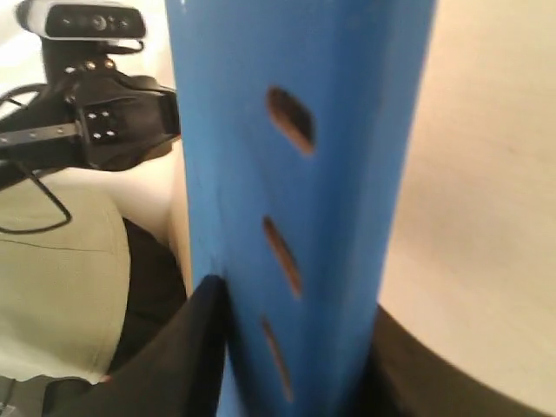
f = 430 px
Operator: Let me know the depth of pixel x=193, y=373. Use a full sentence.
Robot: Pixel x=193, y=373 appears at a camera distance of 0.072 m.
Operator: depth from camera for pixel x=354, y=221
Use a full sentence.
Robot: The camera is separated from pixel x=354, y=221 by 0.058 m.
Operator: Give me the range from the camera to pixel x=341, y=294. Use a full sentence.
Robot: The depth at pixel x=341, y=294 is 0.063 m.
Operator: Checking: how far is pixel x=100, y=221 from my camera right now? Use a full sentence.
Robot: Pixel x=100, y=221 has a depth from the camera of 0.717 m.
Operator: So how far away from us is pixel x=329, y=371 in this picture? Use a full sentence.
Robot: Pixel x=329, y=371 is at a depth of 0.069 m.
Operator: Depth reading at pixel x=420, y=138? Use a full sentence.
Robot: The distance between the camera and pixel x=420, y=138 comes out to 0.233 m.
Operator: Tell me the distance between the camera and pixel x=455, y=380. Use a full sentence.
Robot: Seen from the camera, pixel x=455, y=380 lies at a depth of 0.067 m.
